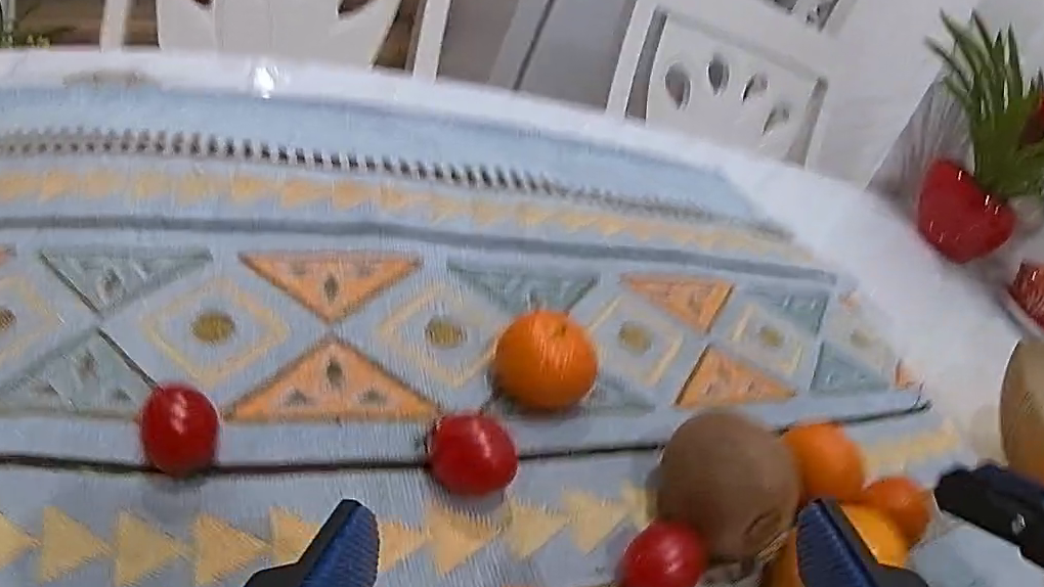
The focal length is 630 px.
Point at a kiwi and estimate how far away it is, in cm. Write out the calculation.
Location: (727, 480)
Edges: (693, 528), (770, 431)
Size in pixels = sqrt((770 - 693)**2 + (528 - 431)**2) = 124 px
Real size ~ 4.6 cm
Depth = focal length * real size / size in pixels = 630 * 4.6 / 124 = 23.4 cm
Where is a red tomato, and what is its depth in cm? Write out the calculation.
Location: (471, 452)
Edges: (428, 455), (517, 455)
Size in pixels = 517 - 428 = 89 px
Real size ~ 3.0 cm
Depth = focal length * real size / size in pixels = 630 * 3.0 / 89 = 21.2 cm
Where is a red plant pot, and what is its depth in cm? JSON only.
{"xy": [960, 221], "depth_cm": 73.1}
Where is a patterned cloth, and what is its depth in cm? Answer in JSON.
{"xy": [147, 207], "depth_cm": 24.3}
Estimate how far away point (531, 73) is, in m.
1.133
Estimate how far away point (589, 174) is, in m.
0.459
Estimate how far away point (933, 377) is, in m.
0.471
